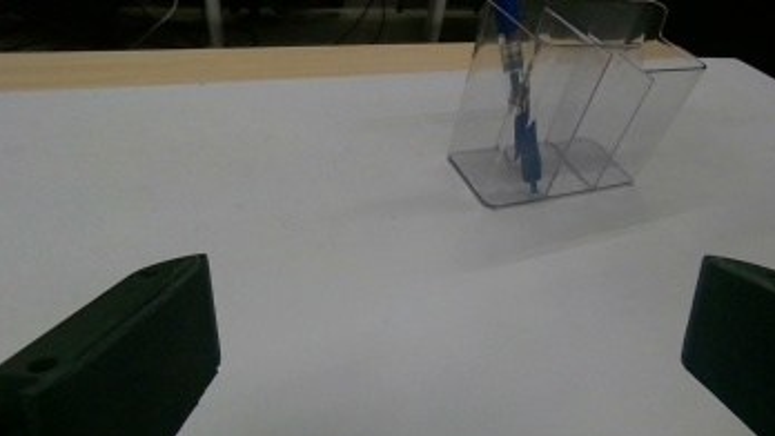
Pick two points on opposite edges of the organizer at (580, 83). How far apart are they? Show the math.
Physical size ≈ 13.5 cm
Opposite edges: (462, 103), (682, 103)
Size in the image = 682 - 462 = 220 px
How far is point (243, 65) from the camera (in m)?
0.40
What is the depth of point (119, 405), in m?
0.06
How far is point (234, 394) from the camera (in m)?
0.19
